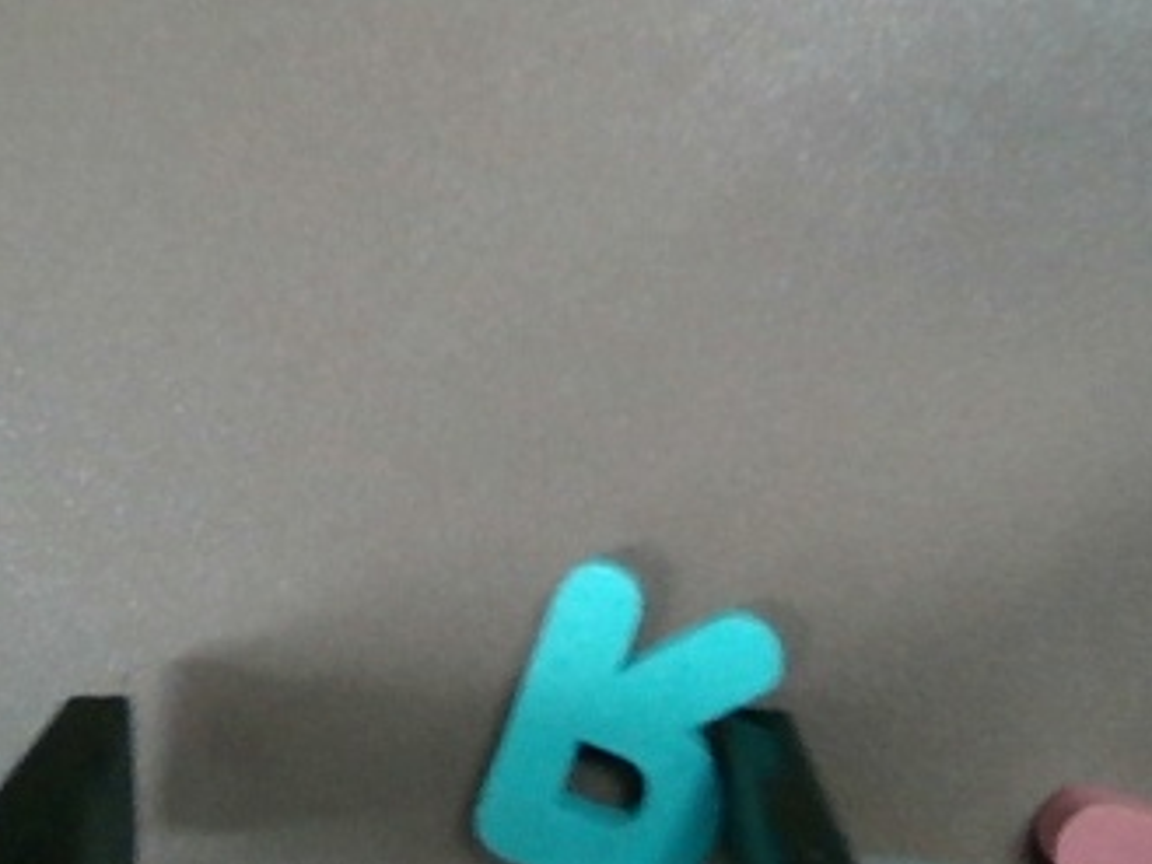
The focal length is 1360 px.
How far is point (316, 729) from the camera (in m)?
0.16
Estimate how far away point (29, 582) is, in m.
0.16
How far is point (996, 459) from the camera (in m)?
0.15
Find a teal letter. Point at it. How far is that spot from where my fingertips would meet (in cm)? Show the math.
Where the fingertips would meet: at (426, 800), depth ≈ 16.4 cm
Teal letter: at (614, 736), depth ≈ 14.5 cm
Forward = object depth − fingertip depth = 14.5 − 16.4 = -1.9 cm
Right of the fingertips ≈ 2.1 cm
Down from the fingertips ≈ -1.4 cm
Total distance = √(forward² + right² + down²) = √((-1.9)² + 2.1² + (-1.4)²) = 3.2 cm
